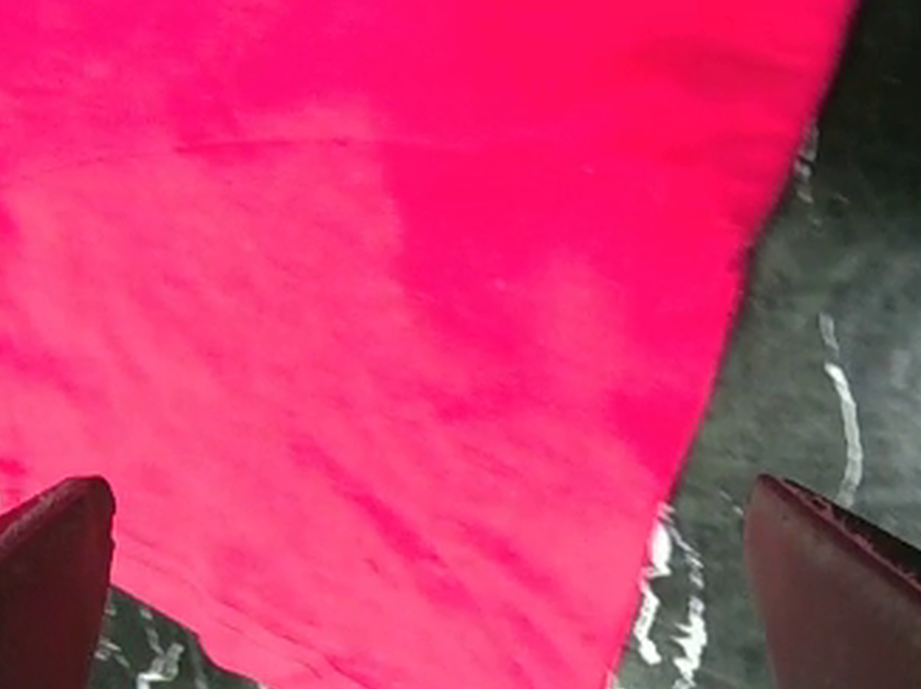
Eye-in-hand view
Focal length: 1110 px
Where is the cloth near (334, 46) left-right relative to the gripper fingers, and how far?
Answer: left by 1.9 cm
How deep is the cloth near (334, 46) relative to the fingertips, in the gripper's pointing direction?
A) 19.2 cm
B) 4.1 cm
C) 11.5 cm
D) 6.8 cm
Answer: C
